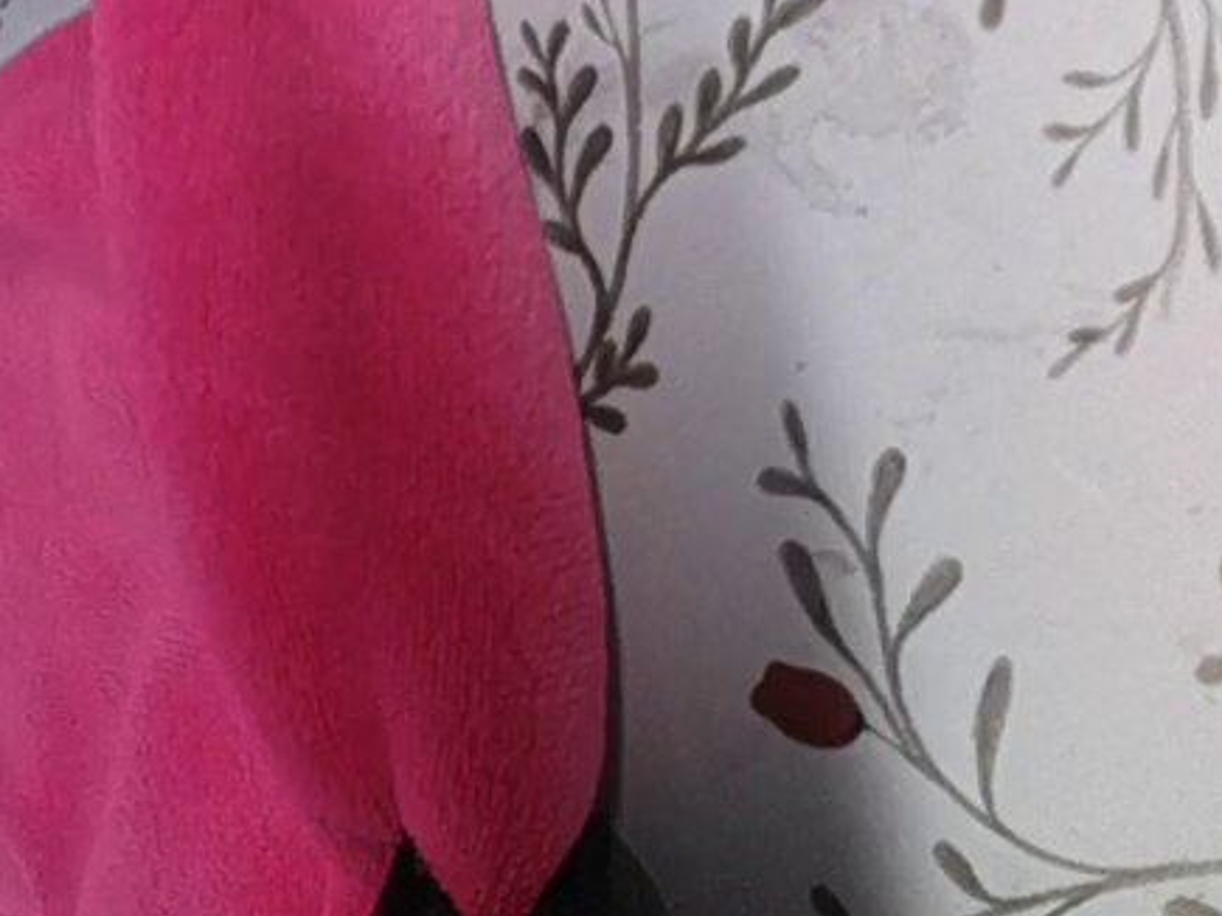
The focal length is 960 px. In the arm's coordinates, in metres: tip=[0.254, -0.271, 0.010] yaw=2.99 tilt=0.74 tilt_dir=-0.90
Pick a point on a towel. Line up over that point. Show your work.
Towel: at (234, 580)
Spot straight below the gripper: (533, 842)
Gap right in the picture ≈ -0.018 m
Gap up in the picture ≈ 0.033 m
Picture right, in the arm's axes = (cos(yaw), sin(yaw)) = (cos(2.99), sin(2.99)) = (-0.989, 0.151)
Picture up, in the arm's axes = (-sin(yaw), cos(yaw)) = (-0.151, -0.989)
Move = gap right × picture right + gap up × picture up = -0.018 × (-0.989, 0.151) + 0.033 × (-0.151, -0.989) = (0.013, -0.035) m
New position = tip + move = (0.254, -0.271) + (0.013, -0.035) = (0.267, -0.306) m
Distance to move = √(0.013² + (-0.035)²) = 0.037 m
Lined up before moving (within 0.02 m)? 0.037 ≥ 0.02, so no
